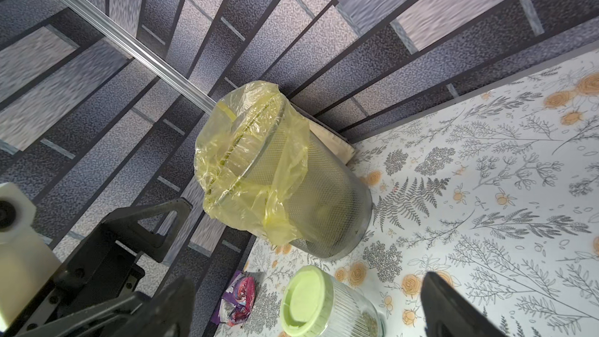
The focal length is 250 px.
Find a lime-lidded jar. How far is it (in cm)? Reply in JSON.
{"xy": [328, 316], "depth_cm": 29.2}
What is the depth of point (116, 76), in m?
0.723
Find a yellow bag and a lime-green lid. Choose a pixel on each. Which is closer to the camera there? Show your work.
Yellow bag: at (260, 156), depth ≈ 36.7 cm
Lime-green lid: at (306, 302), depth ≈ 31.6 cm
Comparison: 31.6 < 36.7
Closer to the camera: lime-green lid
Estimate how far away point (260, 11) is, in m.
0.556
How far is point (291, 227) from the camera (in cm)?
38.2
